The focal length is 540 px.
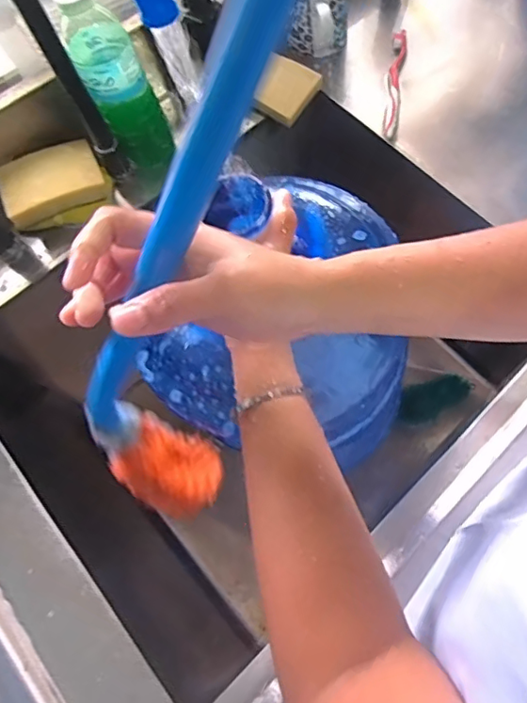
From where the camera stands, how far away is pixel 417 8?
26.23 inches

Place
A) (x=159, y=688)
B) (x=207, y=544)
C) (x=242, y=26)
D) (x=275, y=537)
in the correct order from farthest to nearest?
(x=207, y=544), (x=159, y=688), (x=275, y=537), (x=242, y=26)

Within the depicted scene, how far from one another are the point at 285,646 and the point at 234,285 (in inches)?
7.73

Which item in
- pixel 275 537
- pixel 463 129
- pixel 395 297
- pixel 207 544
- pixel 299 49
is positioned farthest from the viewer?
pixel 207 544

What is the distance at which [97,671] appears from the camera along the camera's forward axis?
0.482m

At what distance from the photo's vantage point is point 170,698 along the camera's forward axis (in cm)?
47.0

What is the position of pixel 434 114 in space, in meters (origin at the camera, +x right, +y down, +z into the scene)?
(0.210, -0.292, 0.610)

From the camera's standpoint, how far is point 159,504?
47.0 cm

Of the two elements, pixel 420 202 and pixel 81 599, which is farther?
pixel 420 202

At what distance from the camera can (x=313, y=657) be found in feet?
0.982

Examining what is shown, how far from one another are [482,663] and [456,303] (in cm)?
17.8

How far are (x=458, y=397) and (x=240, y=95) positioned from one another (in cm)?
74.0

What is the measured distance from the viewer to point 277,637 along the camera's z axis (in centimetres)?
31.1

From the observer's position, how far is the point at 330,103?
642 millimetres

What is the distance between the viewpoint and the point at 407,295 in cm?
29.9

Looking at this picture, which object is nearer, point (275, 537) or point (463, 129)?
point (275, 537)

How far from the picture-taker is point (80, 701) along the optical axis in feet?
1.562

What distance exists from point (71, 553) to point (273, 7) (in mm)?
477

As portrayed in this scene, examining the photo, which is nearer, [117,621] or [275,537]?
[275,537]

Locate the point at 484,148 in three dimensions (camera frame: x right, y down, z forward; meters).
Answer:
(0.263, -0.242, 0.588)

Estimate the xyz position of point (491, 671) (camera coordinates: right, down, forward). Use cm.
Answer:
(9.6, 13.1, 22.7)

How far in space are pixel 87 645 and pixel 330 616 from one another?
10.72 inches

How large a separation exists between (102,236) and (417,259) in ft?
0.559
